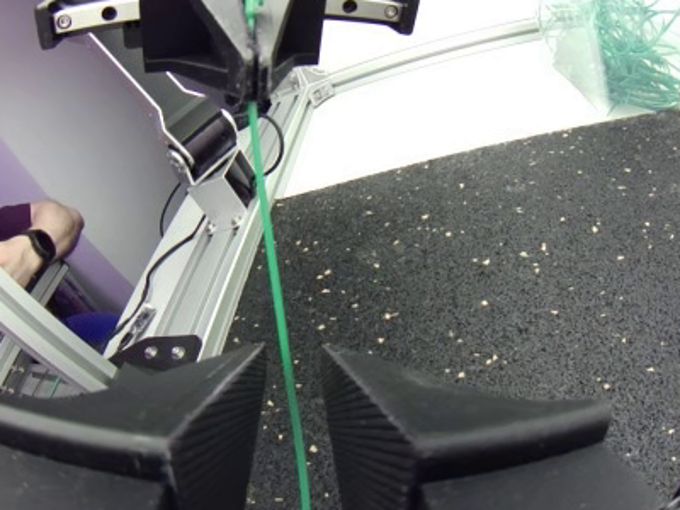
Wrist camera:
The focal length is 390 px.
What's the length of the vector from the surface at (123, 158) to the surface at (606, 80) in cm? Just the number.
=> 161.2
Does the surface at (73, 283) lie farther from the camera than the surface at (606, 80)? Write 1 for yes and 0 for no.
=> 1
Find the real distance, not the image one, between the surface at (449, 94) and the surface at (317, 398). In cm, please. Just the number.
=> 48.1
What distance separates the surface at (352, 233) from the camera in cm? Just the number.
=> 38.7
